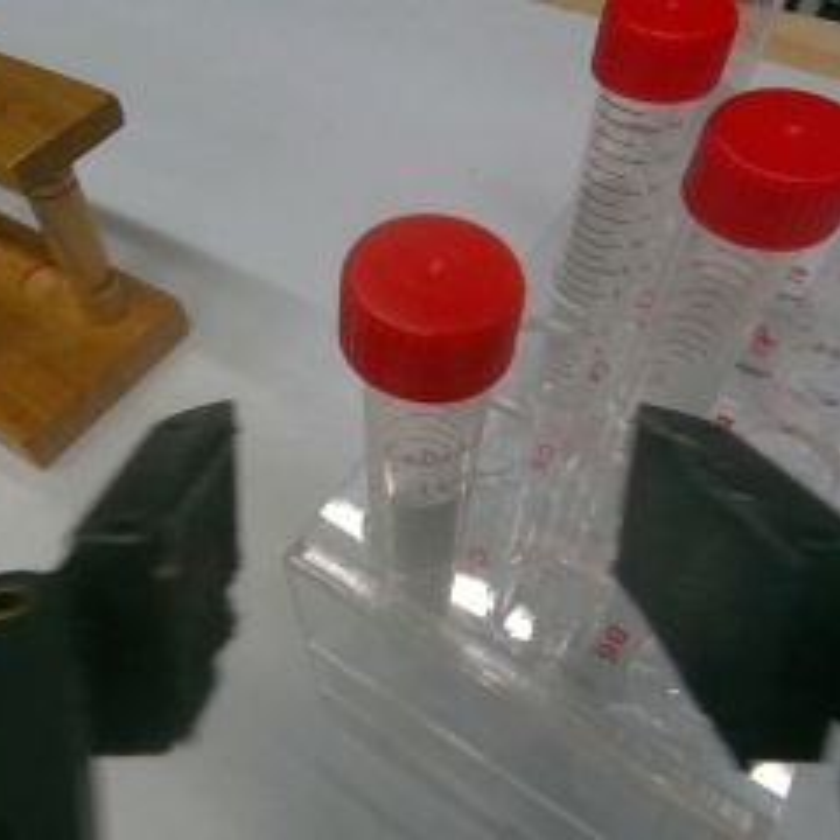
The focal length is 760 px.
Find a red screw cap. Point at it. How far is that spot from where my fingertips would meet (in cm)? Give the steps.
Where the fingertips would meet: pixel (416, 463), depth ~ 11.2 cm
Red screw cap: pixel (663, 43), depth ~ 11.5 cm
Ahead = object depth - fingertip depth = 11.5 - 11.2 = 0.3 cm
Right of the fingertips ~ 3.8 cm
Down from the fingertips ~ -6.4 cm
Total distance = sqrt(ahead**2 + right**2 + down**2) = sqrt(0.3**2 + 3.8**2 + (-6.4)**2) = 7.4 cm
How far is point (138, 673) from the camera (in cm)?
7.1
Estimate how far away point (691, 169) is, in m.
0.103
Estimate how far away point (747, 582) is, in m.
0.071
